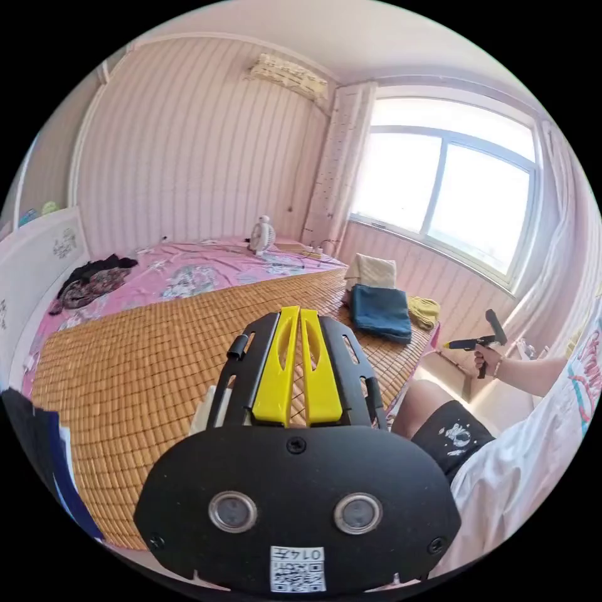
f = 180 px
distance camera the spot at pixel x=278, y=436 4.8 cm
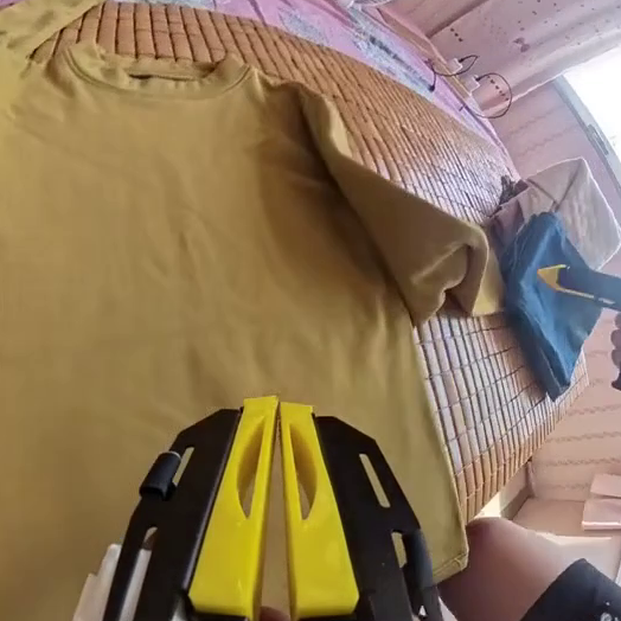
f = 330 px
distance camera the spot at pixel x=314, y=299 30.7 cm
